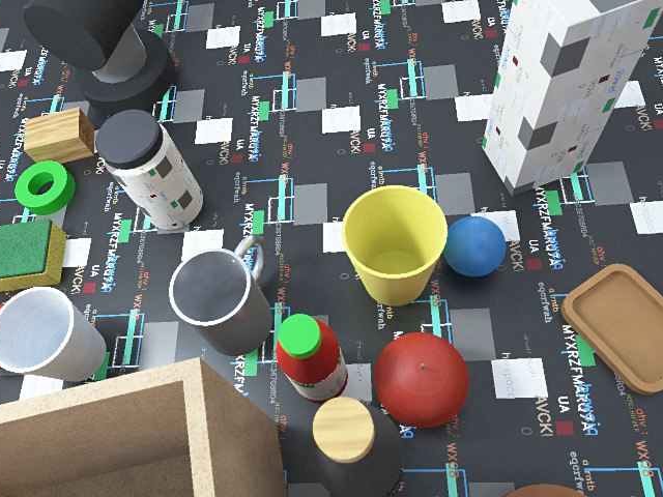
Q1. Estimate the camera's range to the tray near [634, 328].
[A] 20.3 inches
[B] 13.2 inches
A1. A

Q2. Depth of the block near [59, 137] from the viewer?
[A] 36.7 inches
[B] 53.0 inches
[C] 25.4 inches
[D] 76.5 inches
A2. C

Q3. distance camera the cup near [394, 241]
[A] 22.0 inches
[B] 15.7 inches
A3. A

